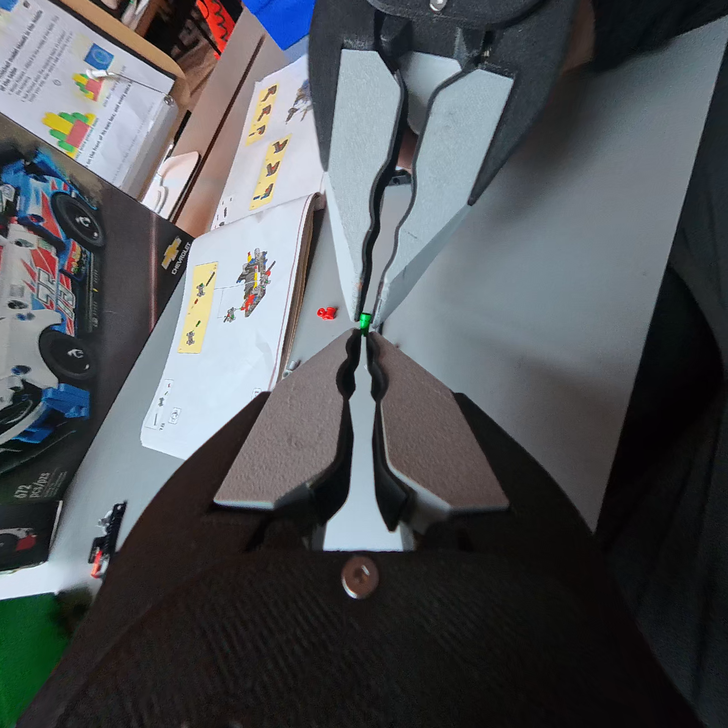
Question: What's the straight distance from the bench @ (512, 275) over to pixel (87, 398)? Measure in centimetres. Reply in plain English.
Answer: Around 48.3 centimeters, point to point.

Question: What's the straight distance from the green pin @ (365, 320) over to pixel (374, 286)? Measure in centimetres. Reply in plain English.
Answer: Around 9.4 centimeters, point to point.

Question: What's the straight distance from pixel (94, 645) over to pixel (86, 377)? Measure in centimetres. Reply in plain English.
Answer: Around 44.2 centimeters, point to point.

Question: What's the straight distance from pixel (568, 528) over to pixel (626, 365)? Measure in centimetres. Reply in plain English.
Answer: Around 12.0 centimeters, point to point.

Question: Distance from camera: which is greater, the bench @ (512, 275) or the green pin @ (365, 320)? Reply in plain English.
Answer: The bench.

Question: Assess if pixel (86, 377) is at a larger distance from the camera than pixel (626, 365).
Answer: Yes.

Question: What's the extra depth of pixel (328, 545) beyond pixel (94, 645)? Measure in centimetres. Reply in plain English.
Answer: by 14.6 centimeters

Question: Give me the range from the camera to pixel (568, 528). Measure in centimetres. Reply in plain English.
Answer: The camera is 6.0 centimeters from pixel (568, 528).

